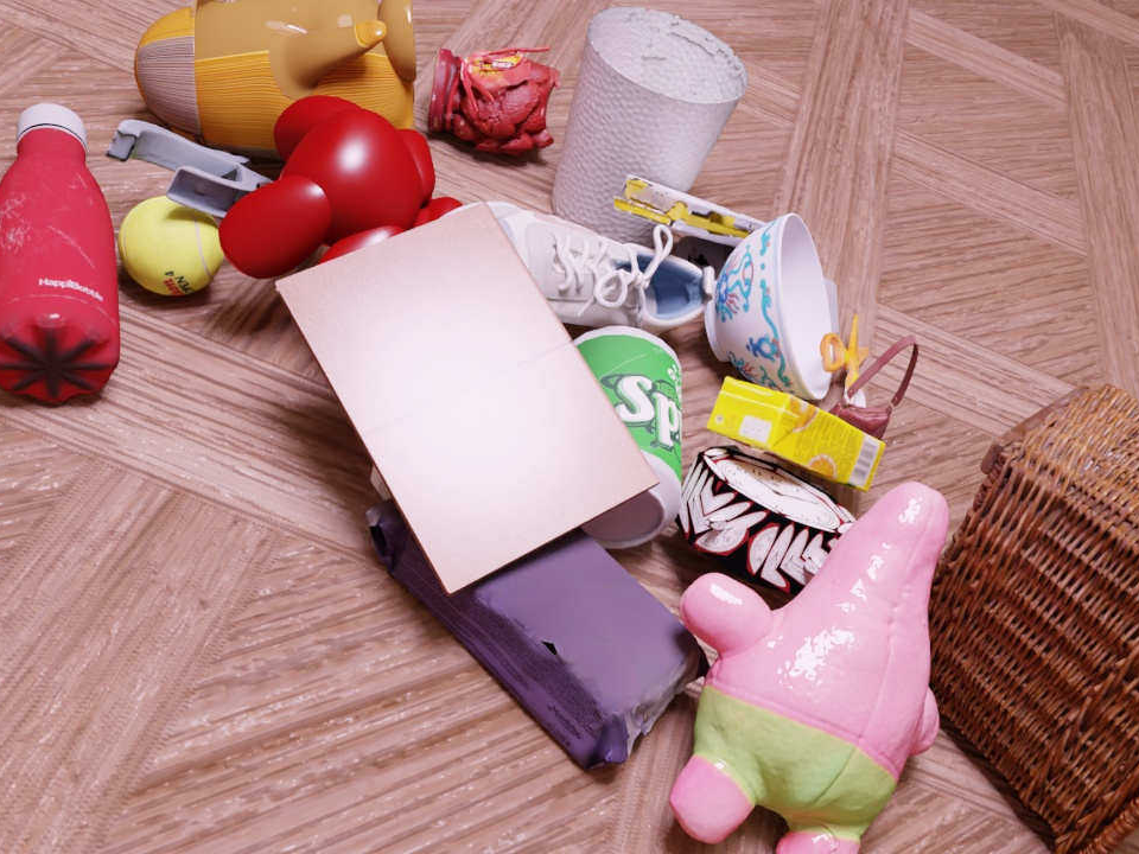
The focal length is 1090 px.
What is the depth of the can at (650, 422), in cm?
72.1
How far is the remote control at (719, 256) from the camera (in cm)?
94.1
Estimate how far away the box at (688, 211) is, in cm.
87.4
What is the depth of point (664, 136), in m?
0.84
